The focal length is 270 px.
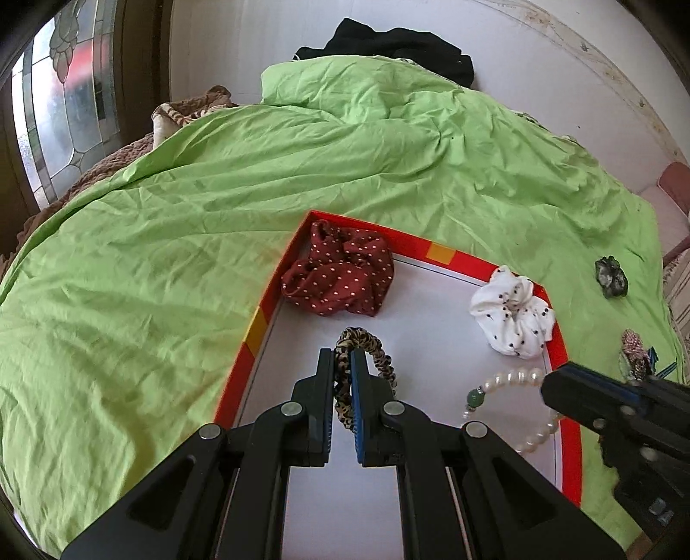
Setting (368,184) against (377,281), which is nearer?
(377,281)

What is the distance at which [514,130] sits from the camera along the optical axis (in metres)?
0.355

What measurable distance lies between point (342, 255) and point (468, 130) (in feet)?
1.242

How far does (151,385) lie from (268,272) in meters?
0.123

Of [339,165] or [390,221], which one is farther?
[339,165]

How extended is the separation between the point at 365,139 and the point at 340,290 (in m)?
0.282

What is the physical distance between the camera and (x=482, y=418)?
155mm

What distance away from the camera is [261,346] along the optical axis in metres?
0.157

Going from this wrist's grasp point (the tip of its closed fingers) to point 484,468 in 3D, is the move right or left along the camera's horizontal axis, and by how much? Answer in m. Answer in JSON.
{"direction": "right", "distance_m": 0.037}

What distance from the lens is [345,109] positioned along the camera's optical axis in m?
0.409

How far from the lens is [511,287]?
18.9 cm

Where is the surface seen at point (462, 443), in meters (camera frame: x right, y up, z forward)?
(0.035, -0.046, 0.063)

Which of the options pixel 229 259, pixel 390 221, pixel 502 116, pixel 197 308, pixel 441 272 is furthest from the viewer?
pixel 502 116

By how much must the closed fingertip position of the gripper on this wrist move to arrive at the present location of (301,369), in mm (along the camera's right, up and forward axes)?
(-26, -15, 27)

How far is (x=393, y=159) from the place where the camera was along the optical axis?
35.8cm

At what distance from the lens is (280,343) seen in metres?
0.165

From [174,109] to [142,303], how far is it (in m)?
0.490

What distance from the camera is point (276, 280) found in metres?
0.172

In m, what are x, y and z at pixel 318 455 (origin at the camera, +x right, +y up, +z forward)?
(-0.007, -0.049, 0.066)

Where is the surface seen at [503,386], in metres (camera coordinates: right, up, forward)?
(0.126, -0.078, 0.172)

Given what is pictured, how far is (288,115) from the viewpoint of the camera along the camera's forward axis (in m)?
0.367

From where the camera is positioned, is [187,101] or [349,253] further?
[187,101]

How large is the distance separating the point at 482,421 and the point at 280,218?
0.243m

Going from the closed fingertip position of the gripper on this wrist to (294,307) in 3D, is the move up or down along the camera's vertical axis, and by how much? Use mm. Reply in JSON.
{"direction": "up", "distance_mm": 22}

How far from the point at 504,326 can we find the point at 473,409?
0.074 metres

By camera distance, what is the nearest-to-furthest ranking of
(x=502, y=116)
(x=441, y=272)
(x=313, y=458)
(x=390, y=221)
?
(x=313, y=458), (x=441, y=272), (x=390, y=221), (x=502, y=116)

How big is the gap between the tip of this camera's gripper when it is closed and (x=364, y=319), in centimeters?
6.4
